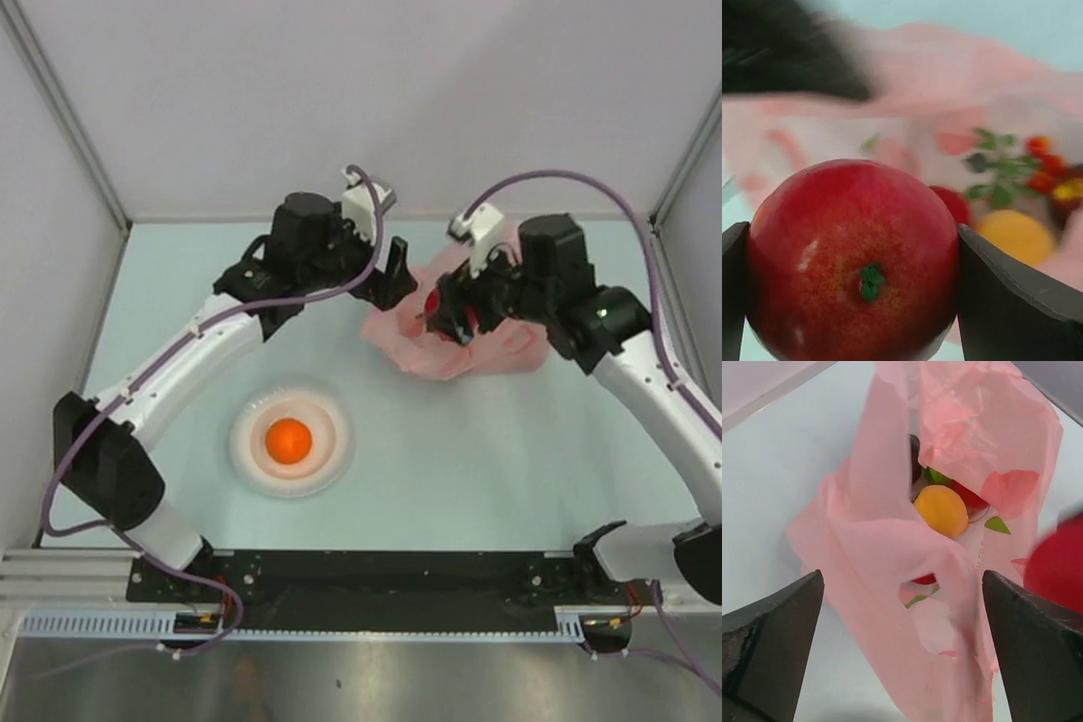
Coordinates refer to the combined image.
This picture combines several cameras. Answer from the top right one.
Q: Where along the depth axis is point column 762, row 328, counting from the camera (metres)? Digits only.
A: 0.111
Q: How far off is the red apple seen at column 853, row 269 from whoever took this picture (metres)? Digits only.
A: 0.105
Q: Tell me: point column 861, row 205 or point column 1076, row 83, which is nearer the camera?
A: point column 861, row 205
